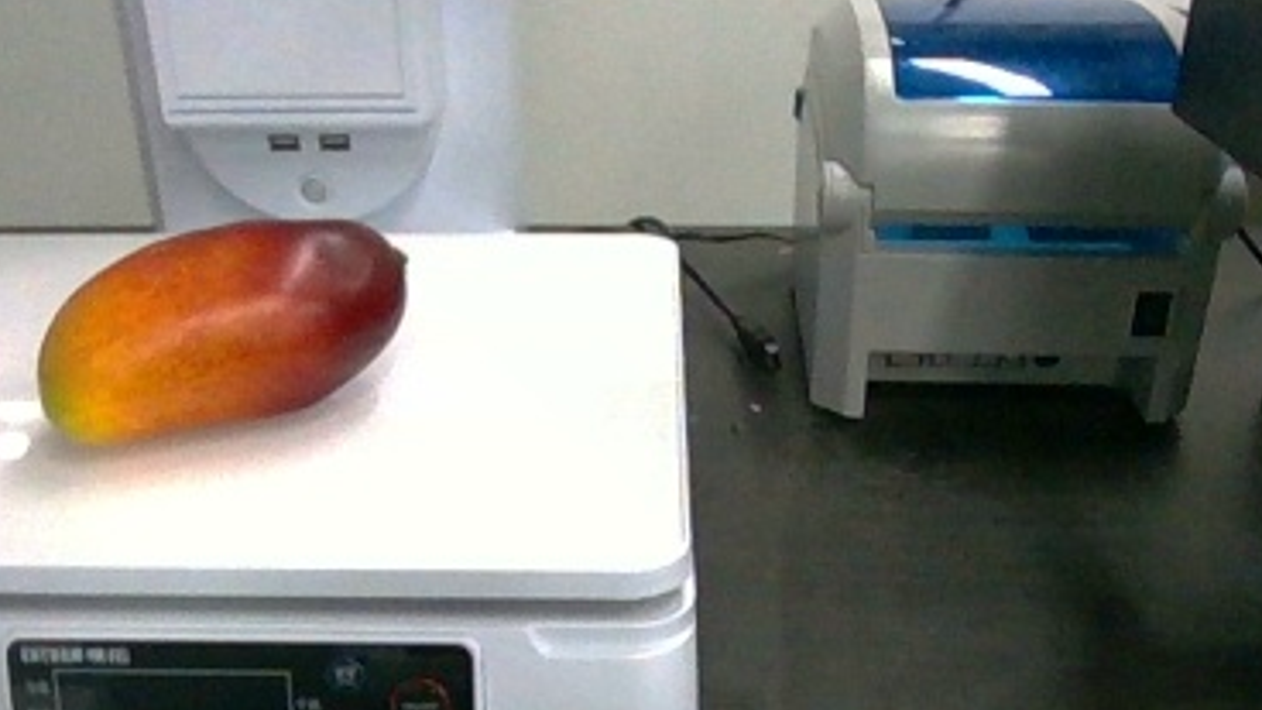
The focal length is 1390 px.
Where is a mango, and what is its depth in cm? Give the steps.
Position in the image: (241, 320)
Edge pixels: (40, 357), (402, 294)
Size in the image = √((402 - 40)² + (357 - 294)²) = 367 px
True size ≈ 11.2 cm
Depth = focal length × true size / size in the image = 1390 × 11.2 / 367 = 42.4 cm
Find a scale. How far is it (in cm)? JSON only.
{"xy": [272, 619], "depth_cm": 38.0}
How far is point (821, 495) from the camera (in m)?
0.592
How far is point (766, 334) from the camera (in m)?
0.709
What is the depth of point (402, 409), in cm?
45.9
